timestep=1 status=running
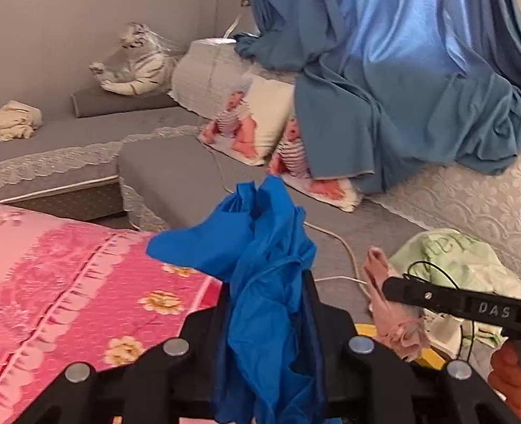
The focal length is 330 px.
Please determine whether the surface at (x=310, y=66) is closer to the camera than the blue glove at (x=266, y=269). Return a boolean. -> false
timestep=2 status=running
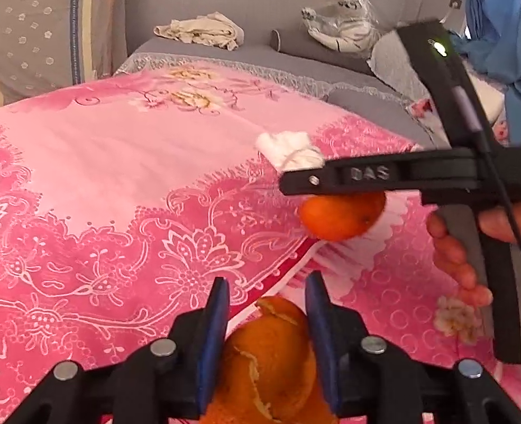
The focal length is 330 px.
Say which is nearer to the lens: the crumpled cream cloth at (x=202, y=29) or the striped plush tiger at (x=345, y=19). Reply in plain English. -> The crumpled cream cloth is nearer.
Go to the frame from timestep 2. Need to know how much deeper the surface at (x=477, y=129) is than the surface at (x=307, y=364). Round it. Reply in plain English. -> Approximately 0.03 m.
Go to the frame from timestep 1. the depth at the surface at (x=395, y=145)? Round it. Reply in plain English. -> It's about 0.88 m away.
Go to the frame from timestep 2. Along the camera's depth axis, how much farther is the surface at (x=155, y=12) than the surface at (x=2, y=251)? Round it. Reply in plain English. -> Close to 1.67 m.
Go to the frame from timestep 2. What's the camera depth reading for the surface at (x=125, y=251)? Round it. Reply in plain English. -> It's 0.22 m away.
